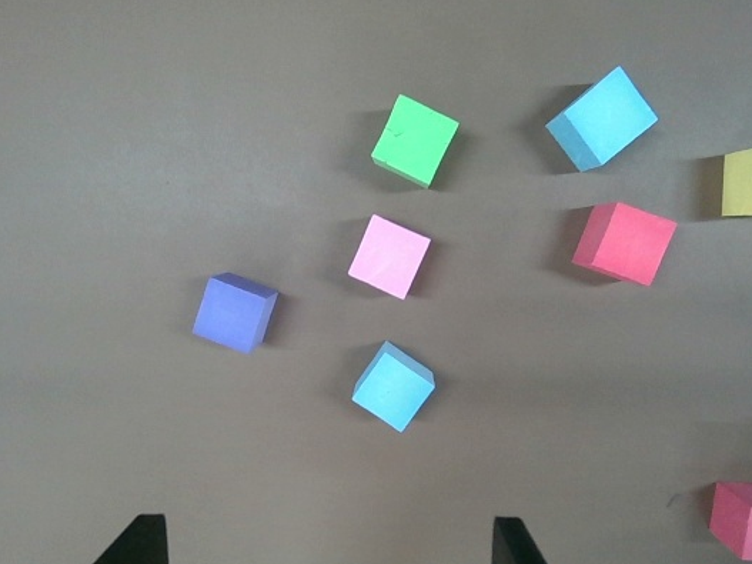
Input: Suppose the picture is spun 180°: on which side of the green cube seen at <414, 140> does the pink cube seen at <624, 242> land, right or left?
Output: left
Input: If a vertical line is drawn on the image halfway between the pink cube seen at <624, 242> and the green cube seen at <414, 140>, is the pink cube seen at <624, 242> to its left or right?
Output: right
